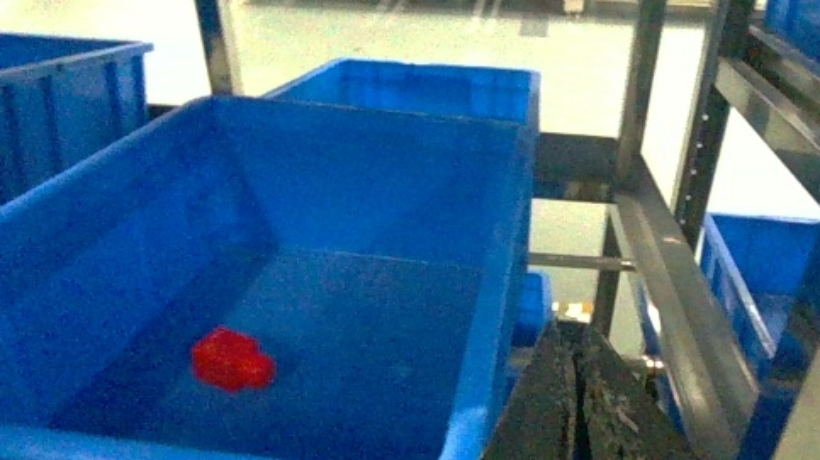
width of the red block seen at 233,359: 4.4 cm.
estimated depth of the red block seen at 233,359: 52.0 cm.
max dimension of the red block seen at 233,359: 6.6 cm.
